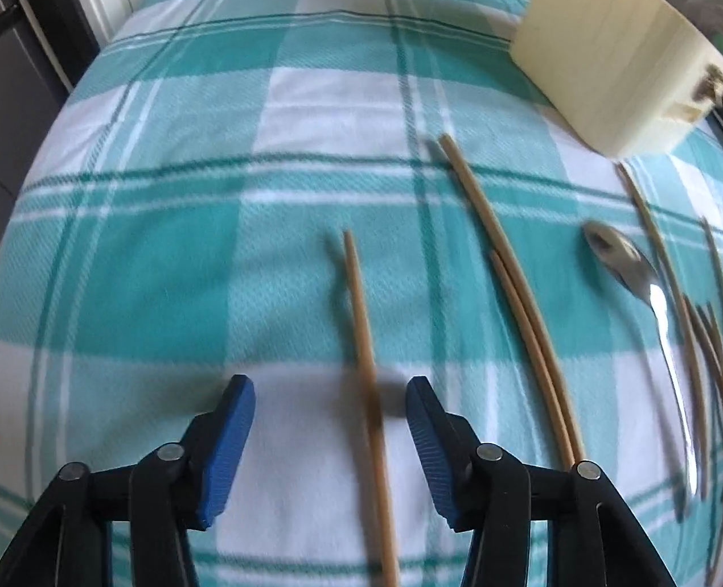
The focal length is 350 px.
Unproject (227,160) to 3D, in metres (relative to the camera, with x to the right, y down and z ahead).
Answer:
(-0.064, -0.065, 0.153)

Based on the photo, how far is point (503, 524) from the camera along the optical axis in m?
0.06

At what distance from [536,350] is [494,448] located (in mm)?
67

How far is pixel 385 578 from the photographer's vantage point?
9.9 cm

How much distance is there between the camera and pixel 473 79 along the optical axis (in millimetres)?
198

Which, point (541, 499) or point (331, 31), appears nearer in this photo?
point (541, 499)

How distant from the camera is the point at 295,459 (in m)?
0.11

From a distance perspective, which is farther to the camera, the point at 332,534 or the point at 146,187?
the point at 146,187

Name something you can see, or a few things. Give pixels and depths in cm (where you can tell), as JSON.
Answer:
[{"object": "cream ribbed utensil holder", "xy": [610, 61]}, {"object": "teal-and-white checked tablecloth", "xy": [195, 259], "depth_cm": 13.4}, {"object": "single wooden chopstick", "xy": [369, 402], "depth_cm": 12.3}, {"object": "metal spoon", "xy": [660, 310]}]

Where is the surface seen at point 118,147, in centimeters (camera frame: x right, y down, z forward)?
(-13.6, -8.5, 15.2)

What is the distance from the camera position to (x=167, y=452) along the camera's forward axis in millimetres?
71

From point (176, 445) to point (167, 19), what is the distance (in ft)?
1.14

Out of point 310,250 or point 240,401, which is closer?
point 240,401

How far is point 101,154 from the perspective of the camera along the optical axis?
0.15m

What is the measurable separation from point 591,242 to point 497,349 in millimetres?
89

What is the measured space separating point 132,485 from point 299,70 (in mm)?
220

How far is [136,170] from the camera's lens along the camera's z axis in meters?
0.15

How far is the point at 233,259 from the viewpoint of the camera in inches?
5.35
